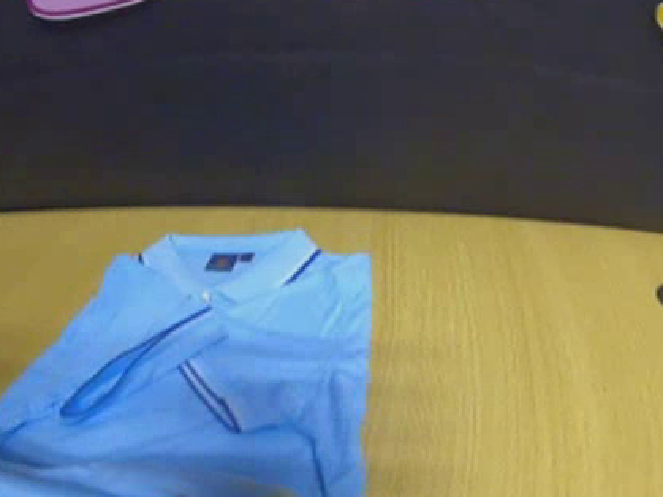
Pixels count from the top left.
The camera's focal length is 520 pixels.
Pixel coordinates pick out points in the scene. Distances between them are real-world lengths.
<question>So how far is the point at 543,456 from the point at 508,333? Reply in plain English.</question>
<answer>They're about 13.1 cm apart.</answer>
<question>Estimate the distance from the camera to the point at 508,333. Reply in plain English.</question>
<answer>Its depth is about 41.3 cm.</answer>
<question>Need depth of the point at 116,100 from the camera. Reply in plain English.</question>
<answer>It's about 45.1 cm away.</answer>
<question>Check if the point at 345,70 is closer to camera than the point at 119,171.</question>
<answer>yep</answer>
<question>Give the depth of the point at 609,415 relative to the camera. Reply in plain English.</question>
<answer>About 33.5 cm from the camera.</answer>
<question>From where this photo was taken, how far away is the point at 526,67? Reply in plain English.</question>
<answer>Looks like 40.7 cm.</answer>
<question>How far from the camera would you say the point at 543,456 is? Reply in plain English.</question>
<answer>30.8 cm, roughly.</answer>
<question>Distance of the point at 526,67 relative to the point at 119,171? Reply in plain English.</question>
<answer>Just about 44.6 cm.</answer>
